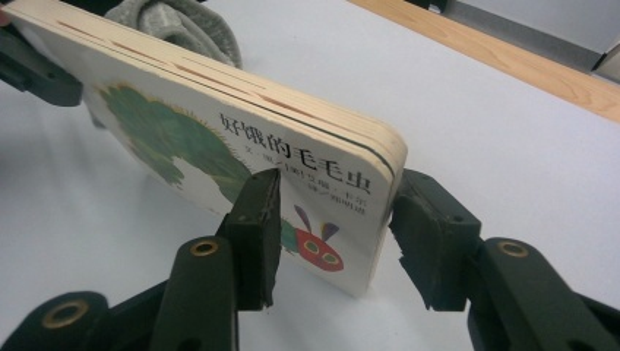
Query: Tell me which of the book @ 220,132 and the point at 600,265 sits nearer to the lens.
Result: The book @ 220,132.
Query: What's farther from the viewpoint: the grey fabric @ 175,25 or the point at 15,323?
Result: The grey fabric @ 175,25.
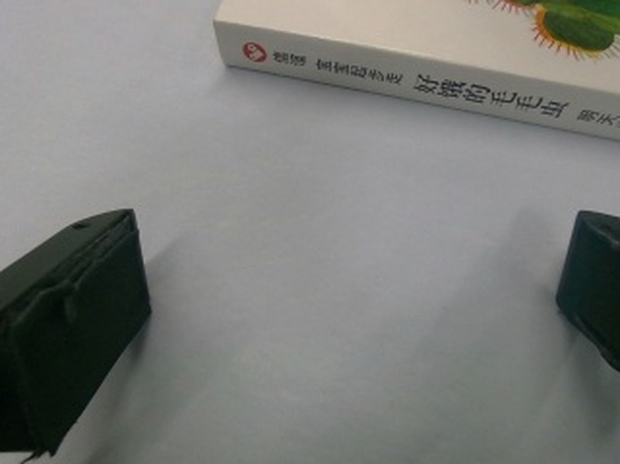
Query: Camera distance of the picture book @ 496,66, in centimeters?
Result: About 11.5 cm.
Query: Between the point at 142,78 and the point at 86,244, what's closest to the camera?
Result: The point at 86,244.
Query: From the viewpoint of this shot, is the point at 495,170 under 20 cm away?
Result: Yep.
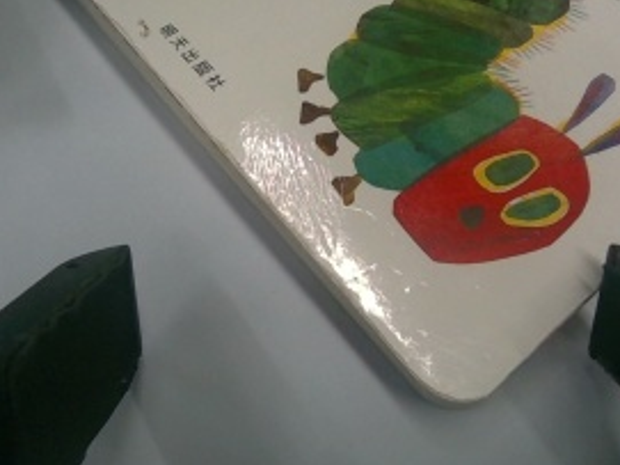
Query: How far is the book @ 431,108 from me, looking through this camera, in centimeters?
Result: About 10.6 cm.
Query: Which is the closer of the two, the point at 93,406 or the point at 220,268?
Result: The point at 93,406.
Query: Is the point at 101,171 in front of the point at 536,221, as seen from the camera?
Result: Nope.
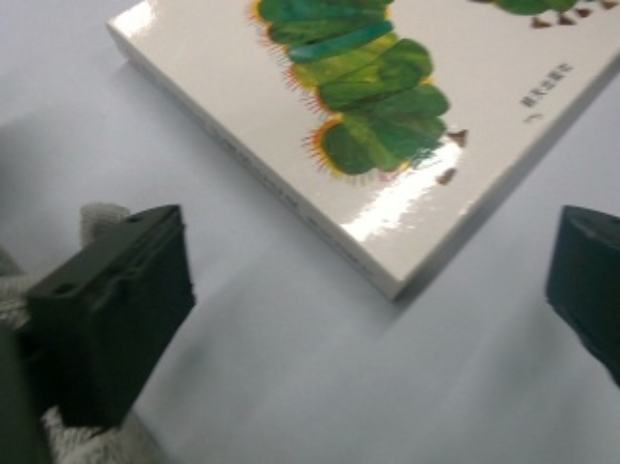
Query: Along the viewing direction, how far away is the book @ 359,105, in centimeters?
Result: About 12.9 cm.
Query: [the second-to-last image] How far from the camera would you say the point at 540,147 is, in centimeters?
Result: About 10.1 cm.
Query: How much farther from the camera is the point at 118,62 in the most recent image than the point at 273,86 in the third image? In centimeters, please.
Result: 4.9 cm.
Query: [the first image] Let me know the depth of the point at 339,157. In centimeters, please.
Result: About 7.9 cm.
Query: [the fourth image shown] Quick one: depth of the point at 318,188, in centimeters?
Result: About 11.8 cm.
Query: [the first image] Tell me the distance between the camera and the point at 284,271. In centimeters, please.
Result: About 19.0 cm.
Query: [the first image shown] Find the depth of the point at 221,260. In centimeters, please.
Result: About 6.4 cm.
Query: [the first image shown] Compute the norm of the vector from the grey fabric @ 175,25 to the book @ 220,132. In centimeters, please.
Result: About 16.5 cm.
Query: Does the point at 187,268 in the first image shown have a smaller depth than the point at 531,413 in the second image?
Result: Yep.
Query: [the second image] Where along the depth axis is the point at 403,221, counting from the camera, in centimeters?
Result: About 11.0 cm.
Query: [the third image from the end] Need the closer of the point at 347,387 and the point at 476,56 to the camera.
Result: The point at 347,387.
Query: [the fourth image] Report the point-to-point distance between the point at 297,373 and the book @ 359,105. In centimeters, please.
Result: About 8.1 cm.
